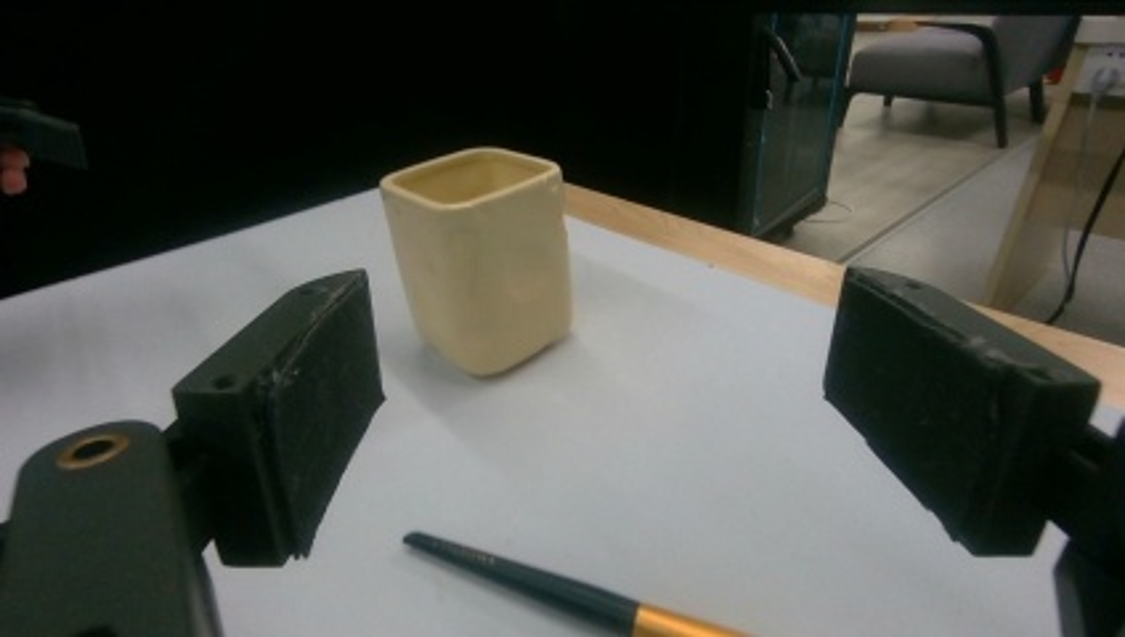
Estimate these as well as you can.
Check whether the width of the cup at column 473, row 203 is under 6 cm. No.
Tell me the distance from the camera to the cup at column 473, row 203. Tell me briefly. The cup at column 473, row 203 sits about 28.2 cm away.
